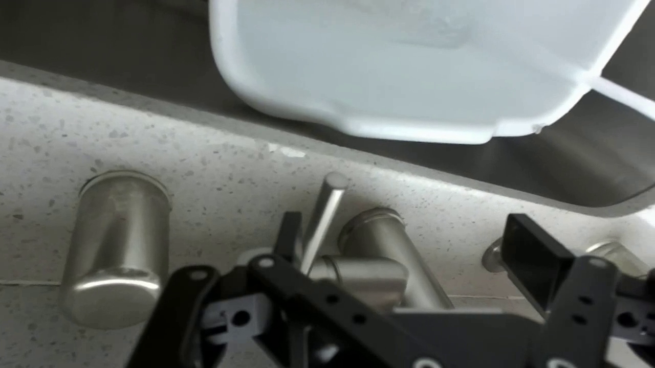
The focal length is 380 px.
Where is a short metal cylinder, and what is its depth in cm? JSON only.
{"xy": [117, 245], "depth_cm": 16.6}
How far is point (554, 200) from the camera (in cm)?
36.0
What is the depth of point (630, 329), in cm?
11.4
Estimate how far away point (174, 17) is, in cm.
32.7
